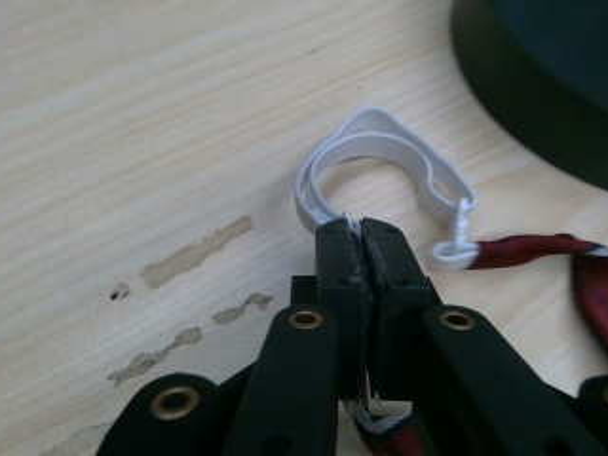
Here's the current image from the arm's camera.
Question: I'd like to know the distance between the small white clasp near (458, 244) and the white neck strap near (373, 151).
A. 102 mm B. 45 mm C. 154 mm D. 68 mm
Answer: B

Question: Camera-to-point at (173, 346) range?
A. 88 mm B. 125 mm
Answer: B

Question: How distant is the point at (572, 375) from the point at (196, 122)?
A. 239 mm B. 94 mm C. 150 mm D. 382 mm
Answer: C

Question: What's the depth to the small white clasp near (458, 244)?
A. 122 mm B. 56 mm
Answer: A

Question: In three-dimensional space, how far apart are the point at (173, 346) and the point at (565, 31)?
A. 191 mm B. 118 mm
Answer: A

